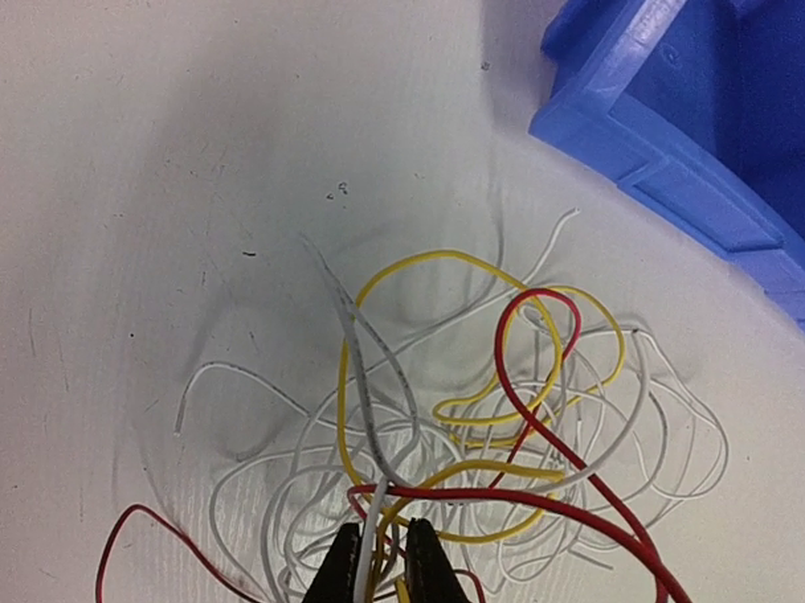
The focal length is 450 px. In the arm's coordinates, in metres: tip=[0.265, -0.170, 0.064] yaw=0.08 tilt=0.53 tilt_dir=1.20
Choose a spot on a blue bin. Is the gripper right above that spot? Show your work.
Blue bin: pixel (687, 99)
Going straight down, the gripper lands at: (342, 462)
Error right in the picture ≈ 0.182 m
Error up in the picture ≈ 0.170 m
Picture right, in the arm's axes = (cos(yaw), sin(yaw)) = (cos(0.08), sin(0.08)) = (0.997, 0.080)
Picture up, in the arm's axes = (-sin(yaw), cos(yaw)) = (-0.080, 0.997)
Move = error right · picture right + error up · picture up = 0.182 · (0.997, 0.080) + 0.170 · (-0.080, 0.997) = (0.168, 0.184) m
Target = tip + move = (0.265, -0.170) + (0.168, 0.184) = (0.433, 0.014) m
Distance to move = √(0.168² + 0.184²) = 0.249 m
Lined up (within 0.02 m)? 0.249 ≥ 0.02, so no
